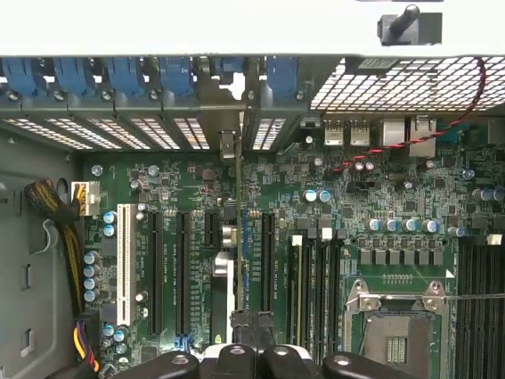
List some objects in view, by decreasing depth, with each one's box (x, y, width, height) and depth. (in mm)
1. blue plastic clip: [175, 334, 19, 18], 255 mm
2. black cable bundle: [25, 179, 60, 138], 189 mm
3. blue plastic clip: [216, 57, 28, 18], 137 mm
4. blue plastic clip: [3, 58, 44, 39], 134 mm
5. blue plastic clip: [54, 58, 42, 40], 134 mm
6. blue plastic clip: [107, 57, 38, 40], 132 mm
7. blue plastic clip: [159, 57, 34, 39], 132 mm
8. blue plastic clip: [267, 56, 31, 42], 131 mm

